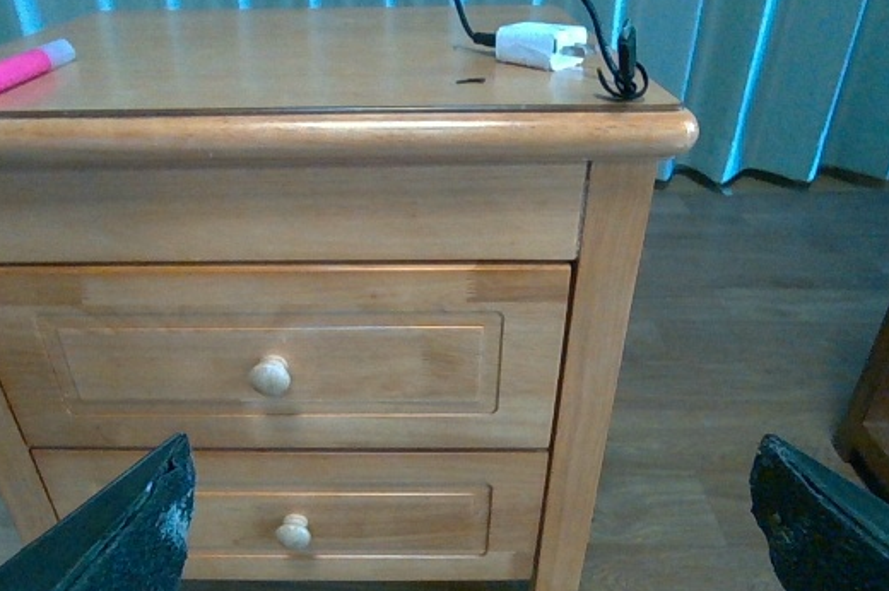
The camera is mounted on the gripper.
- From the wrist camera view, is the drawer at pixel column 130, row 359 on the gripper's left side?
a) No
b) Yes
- b
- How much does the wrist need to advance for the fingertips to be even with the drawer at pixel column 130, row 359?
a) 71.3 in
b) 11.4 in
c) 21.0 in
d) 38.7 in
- b
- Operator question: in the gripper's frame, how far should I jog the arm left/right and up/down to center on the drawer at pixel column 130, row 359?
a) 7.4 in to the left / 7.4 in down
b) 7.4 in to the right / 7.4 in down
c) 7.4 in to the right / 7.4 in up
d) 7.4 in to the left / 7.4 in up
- a
